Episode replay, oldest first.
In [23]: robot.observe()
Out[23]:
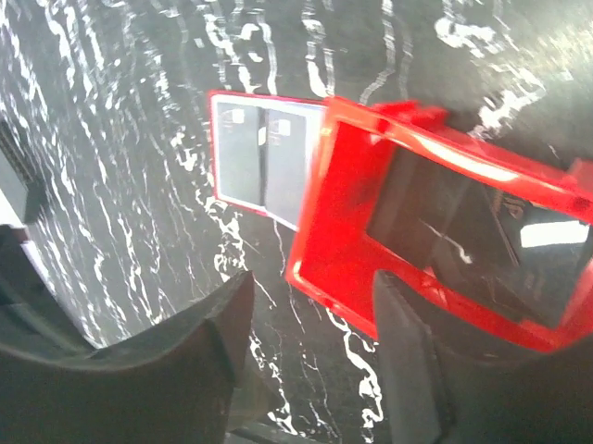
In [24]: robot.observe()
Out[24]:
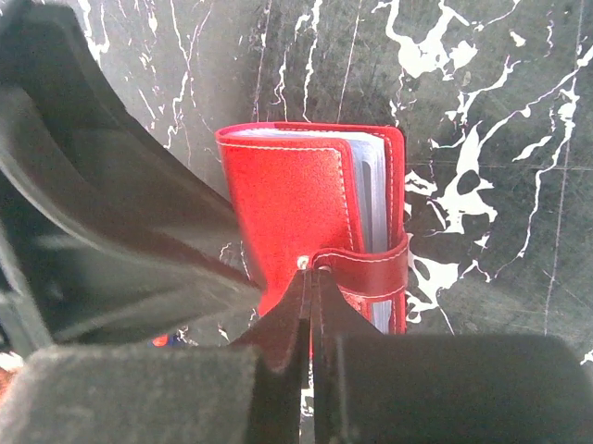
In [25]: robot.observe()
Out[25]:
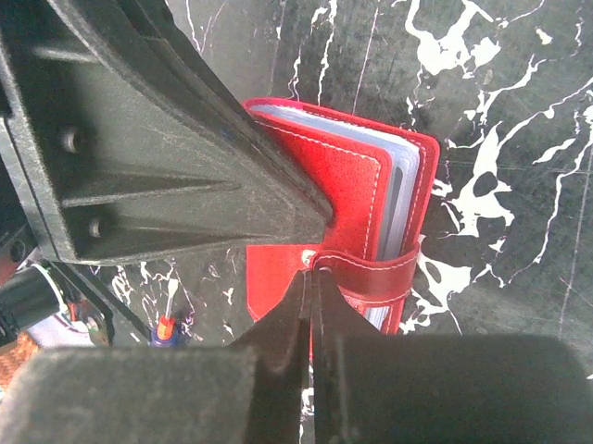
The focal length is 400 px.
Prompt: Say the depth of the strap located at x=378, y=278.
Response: Roughly 13.8 centimeters.

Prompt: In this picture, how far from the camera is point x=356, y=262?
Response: It's 14.0 centimeters away.

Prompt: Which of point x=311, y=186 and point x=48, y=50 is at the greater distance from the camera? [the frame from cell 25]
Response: I think point x=311, y=186.

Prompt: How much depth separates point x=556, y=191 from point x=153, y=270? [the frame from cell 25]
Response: Approximately 20.4 centimeters.

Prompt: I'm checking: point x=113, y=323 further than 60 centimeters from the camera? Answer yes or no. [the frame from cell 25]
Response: no

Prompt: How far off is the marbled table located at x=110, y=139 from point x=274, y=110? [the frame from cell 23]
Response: Approximately 29.5 centimeters.

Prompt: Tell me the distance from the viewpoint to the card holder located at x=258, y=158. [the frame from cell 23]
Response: Its depth is about 34.0 centimeters.

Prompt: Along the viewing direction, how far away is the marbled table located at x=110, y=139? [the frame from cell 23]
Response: Approximately 50.9 centimeters.

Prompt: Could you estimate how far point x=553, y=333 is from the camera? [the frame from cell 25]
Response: Its depth is about 13.6 centimeters.

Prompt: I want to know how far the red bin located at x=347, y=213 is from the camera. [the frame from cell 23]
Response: That's 26.0 centimeters.

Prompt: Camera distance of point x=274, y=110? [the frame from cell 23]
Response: 30.7 centimeters.

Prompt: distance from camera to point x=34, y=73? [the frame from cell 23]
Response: Looks like 59.4 centimeters.

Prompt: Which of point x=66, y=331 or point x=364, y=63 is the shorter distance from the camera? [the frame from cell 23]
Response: Point x=66, y=331 is closest.

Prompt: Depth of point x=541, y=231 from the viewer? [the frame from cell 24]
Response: Depth: 12.7 centimeters.

